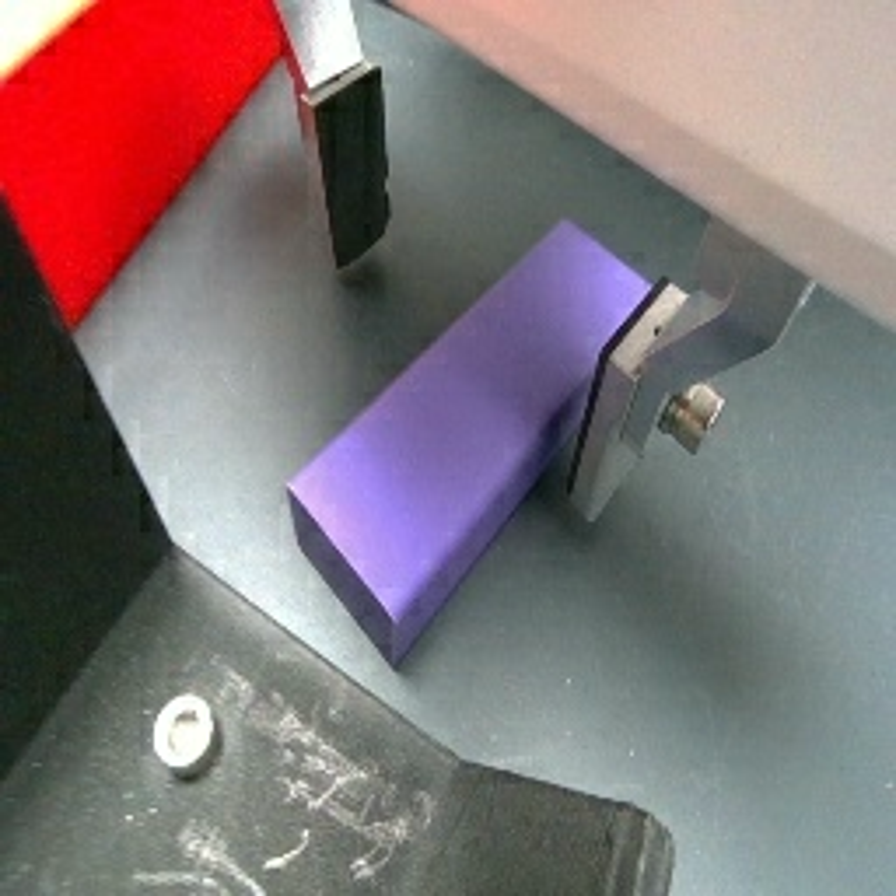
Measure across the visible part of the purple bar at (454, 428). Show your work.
Real size ≈ 10.1 cm
Edges: (333, 586), (598, 242)
Size in pixels = √((598 - 333)² + (586 - 242)²) = 434 px
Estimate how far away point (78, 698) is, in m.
0.103
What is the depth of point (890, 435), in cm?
15.8
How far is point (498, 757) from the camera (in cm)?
11.1
